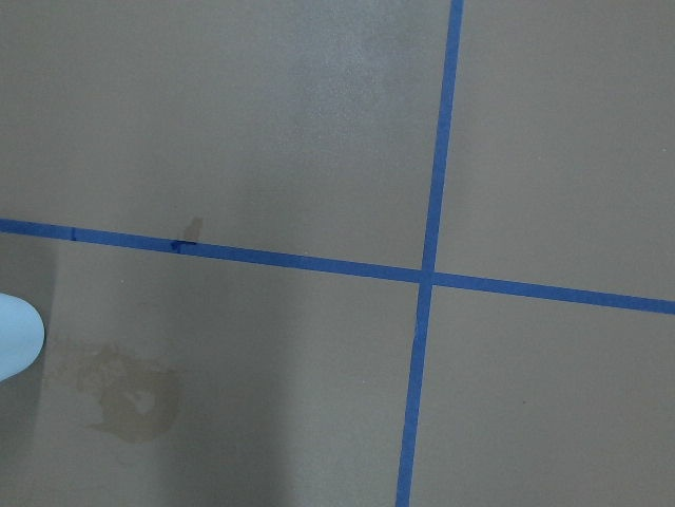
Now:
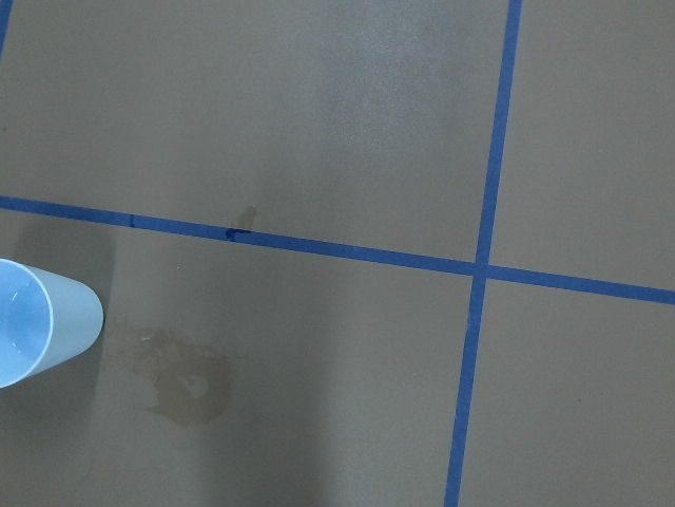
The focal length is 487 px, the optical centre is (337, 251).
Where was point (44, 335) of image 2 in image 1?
out of view
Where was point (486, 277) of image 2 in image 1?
[432, 284]
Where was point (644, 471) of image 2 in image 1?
[587, 469]
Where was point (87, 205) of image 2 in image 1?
[25, 219]
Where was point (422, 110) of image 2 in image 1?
[367, 120]
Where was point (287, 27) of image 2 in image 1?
[231, 37]
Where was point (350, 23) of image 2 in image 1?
[294, 33]
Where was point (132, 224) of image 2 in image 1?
[73, 237]
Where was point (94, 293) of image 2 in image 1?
[35, 309]
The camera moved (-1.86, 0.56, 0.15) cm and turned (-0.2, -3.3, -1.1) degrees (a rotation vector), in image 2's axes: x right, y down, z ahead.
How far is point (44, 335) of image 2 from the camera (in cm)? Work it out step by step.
Match in image 1: out of view, so can't triangulate
Depth by eye ~ 36.1 cm
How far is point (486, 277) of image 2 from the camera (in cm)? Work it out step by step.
Match in image 1: (432, 284)
Lens distortion: small
Corrected for the turn = (432, 284) rotated by (0.2, 3.3, 1.1) degrees = (461, 285)
Shift in x = 461 - 486 = -25 px
Pixels from centre = 461 - 337 = 124 px
Depth = (focal length * move right - pixels from centre * move ahead) / shift = (487 * (-1.86) - 124 * 0.15) / (-25) = (-905.82 - 18.6) / (-25) = -924.42 / (-25) = 37.0 cm
